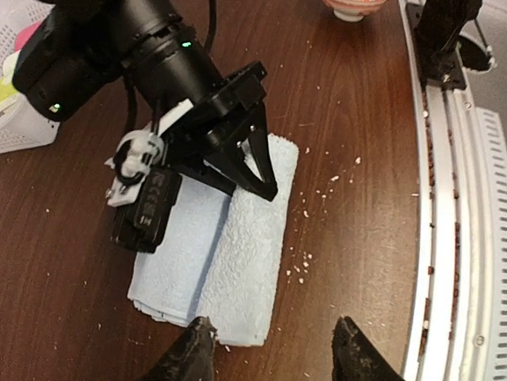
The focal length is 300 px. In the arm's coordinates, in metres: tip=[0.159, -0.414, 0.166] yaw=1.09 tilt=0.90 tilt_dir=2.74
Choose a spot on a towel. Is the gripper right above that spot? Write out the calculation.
Towel: pixel (213, 268)
Where the gripper would land: (287, 324)
Gap right in the image ≈ -0.053 m
Gap up in the image ≈ 0.041 m
Image right, in the arm's axes = (cos(yaw), sin(yaw)) = (cos(1.09), sin(1.09)) = (0.462, 0.887)
Image up, in the arm's axes = (-sin(yaw), cos(yaw)) = (-0.887, 0.462)
Move = gap right * image right + gap up * image up = -0.053 * (0.462, 0.887) + 0.041 * (-0.887, 0.462) = (-0.061, -0.028) m
New position = tip + move = (0.159, -0.414) + (-0.061, -0.028) = (0.098, -0.442) m
Length of the move = sqrt((-0.061)^2 + (-0.028)^2) = 0.067 m
Lined up (within 0.02 m)? 0.067 >= 0.02, so no
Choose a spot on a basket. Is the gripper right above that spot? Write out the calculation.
Basket: pixel (18, 129)
Where the gripper would land: (287, 324)
Gap right in the image ≈ -0.311 m
Gap up in the image ≈ 0.174 m
Image right, in the arm's axes = (cos(yaw), sin(yaw)) = (cos(1.09), sin(1.09)) = (0.462, 0.887)
Image up, in the arm's axes = (-sin(yaw), cos(yaw)) = (-0.887, 0.462)
Move = gap right * image right + gap up * image up = -0.311 * (0.462, 0.887) + 0.174 * (-0.887, 0.462) = (-0.298, -0.195) m
New position = tip + move = (0.159, -0.414) + (-0.298, -0.195) = (-0.139, -0.609) m
Length of the move = sqrt((-0.298)^2 + (-0.195)^2) = 0.356 m
Lined up (within 0.02 m)? 0.356 >= 0.02, so no
